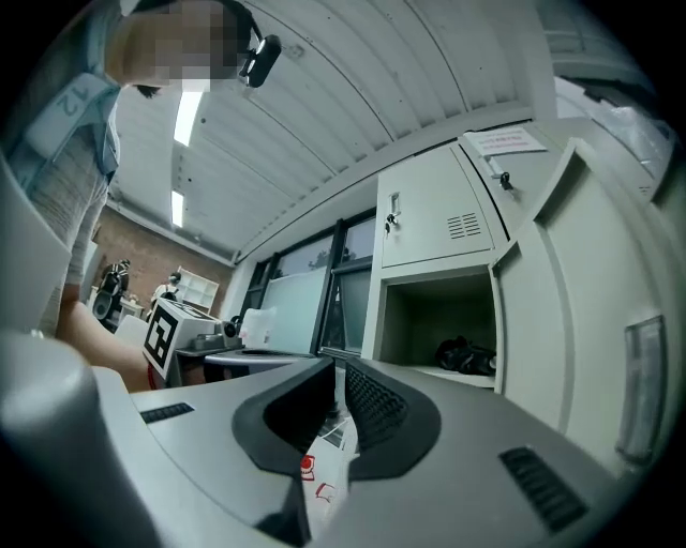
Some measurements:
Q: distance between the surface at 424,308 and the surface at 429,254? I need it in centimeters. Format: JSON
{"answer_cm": 41.0}
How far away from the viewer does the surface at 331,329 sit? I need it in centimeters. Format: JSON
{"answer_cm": 147.3}
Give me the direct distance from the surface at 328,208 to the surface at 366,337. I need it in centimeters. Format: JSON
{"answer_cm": 171.6}
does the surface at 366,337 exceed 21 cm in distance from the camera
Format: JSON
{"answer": true}
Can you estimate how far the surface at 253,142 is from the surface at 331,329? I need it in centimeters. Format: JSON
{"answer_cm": 208.3}
